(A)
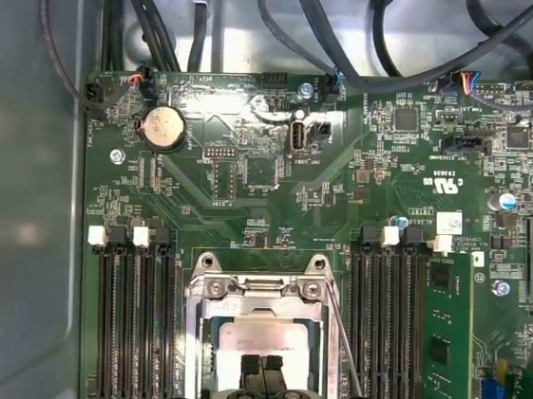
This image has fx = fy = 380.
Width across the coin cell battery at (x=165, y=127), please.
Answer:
2.4 cm
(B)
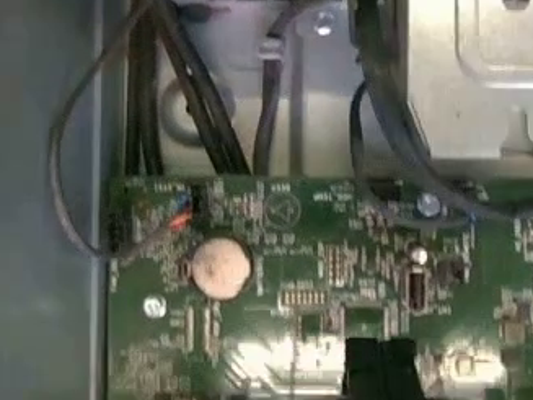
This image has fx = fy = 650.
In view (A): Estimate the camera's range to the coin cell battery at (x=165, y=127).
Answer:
18.4 cm
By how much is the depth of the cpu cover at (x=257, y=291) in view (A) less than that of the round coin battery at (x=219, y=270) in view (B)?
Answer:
3.4 cm
